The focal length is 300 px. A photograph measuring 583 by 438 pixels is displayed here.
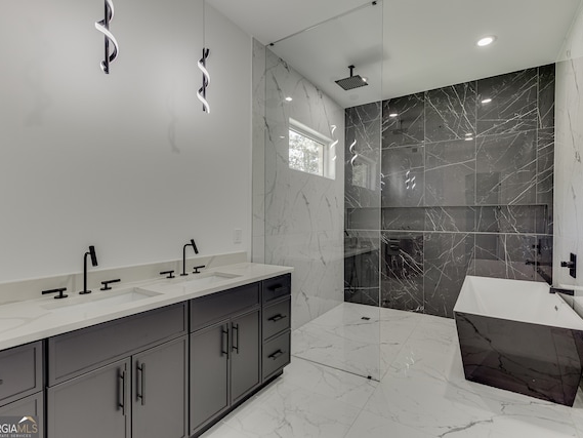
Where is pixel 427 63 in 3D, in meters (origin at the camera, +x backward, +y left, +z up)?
(-3.30, -1.53, 1.74)

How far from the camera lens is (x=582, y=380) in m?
2.26

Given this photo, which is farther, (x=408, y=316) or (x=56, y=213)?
(x=408, y=316)

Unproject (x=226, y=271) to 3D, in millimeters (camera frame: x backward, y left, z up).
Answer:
(-2466, 524, -427)

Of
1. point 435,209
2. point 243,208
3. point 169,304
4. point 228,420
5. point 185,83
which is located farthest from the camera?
point 435,209

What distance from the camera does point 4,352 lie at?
42.9 inches

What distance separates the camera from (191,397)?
1735 mm

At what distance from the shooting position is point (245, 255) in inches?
113

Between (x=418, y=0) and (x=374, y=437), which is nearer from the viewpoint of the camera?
(x=374, y=437)

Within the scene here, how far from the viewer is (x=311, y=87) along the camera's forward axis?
334 centimetres

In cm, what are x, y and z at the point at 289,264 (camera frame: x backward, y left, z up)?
(-310, 2, -47)

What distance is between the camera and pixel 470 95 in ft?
12.3

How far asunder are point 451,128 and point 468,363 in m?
2.85

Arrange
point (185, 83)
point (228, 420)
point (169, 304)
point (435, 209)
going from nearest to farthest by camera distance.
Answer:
1. point (169, 304)
2. point (228, 420)
3. point (185, 83)
4. point (435, 209)

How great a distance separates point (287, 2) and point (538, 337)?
3.19m

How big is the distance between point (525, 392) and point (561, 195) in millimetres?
1966

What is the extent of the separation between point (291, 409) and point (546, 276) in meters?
3.23

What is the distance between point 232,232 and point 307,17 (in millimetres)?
2019

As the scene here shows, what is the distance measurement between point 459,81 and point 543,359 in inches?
127

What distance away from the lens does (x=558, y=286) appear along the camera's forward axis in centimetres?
289

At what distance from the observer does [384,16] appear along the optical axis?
2.60 meters

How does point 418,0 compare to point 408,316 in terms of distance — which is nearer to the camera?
point 418,0

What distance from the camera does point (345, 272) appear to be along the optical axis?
355 cm
